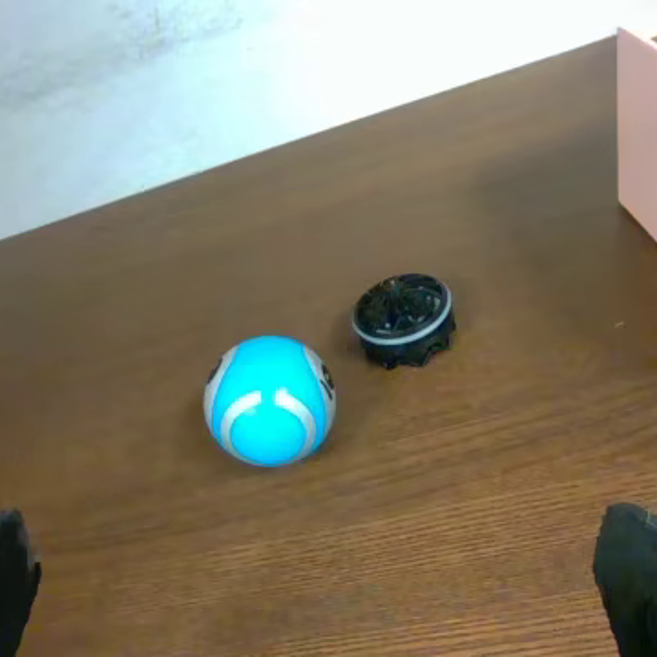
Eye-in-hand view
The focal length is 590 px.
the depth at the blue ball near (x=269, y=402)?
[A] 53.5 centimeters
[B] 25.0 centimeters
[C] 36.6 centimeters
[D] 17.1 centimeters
[B] 25.0 centimeters
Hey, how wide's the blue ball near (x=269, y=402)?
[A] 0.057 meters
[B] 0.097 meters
[A] 0.057 meters
